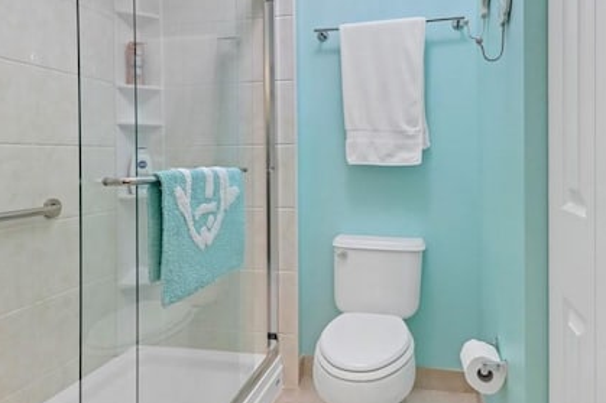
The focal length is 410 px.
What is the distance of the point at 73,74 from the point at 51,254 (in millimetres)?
651

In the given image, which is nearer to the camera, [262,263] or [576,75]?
[576,75]

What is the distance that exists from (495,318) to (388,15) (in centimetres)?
137

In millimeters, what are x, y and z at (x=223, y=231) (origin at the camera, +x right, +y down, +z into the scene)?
(-283, 106, 1536)

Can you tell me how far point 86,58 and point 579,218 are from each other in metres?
1.53

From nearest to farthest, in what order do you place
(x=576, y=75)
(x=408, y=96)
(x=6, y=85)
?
(x=576, y=75) → (x=6, y=85) → (x=408, y=96)

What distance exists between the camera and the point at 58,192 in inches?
59.9

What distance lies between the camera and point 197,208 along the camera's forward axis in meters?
1.38

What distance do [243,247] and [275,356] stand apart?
588mm

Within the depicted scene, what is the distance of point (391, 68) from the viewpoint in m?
1.77

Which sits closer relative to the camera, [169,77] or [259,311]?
[169,77]

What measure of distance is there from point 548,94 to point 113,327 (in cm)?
144

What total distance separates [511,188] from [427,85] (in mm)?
898

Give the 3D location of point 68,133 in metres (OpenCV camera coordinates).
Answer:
(-0.84, -0.25, 1.55)

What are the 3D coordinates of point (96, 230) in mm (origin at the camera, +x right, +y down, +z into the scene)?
(-660, 88, 1393)

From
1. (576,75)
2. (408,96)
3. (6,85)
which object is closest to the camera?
(576,75)

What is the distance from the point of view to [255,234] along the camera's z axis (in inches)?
76.0

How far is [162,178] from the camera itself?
1248mm

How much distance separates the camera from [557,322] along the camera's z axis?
888 millimetres

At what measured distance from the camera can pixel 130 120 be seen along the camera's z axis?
1450 mm

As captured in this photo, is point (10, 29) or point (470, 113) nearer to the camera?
point (10, 29)

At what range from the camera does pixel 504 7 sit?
3.48ft

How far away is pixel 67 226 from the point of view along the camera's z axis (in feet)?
5.08
